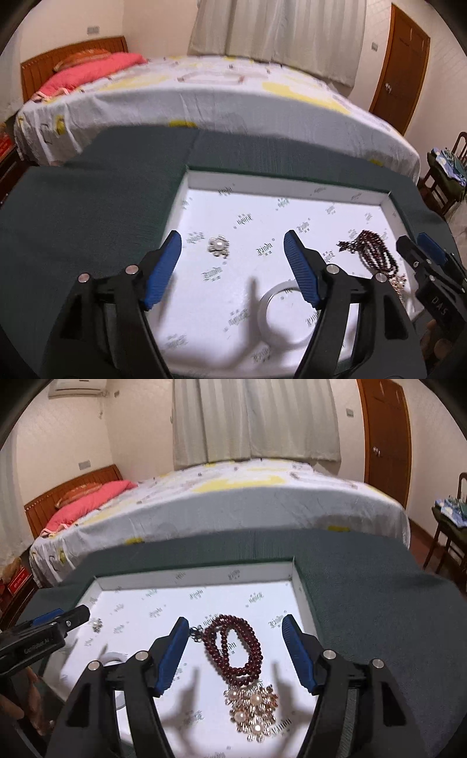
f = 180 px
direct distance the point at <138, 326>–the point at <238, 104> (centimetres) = 43.2
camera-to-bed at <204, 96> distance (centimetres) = 39.2
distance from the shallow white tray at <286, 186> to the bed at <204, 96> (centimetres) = 31.0
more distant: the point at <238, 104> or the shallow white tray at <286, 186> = point at <238, 104>
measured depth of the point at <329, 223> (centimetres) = 21.0
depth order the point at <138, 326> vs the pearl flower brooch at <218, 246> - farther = pearl flower brooch at <218, 246>
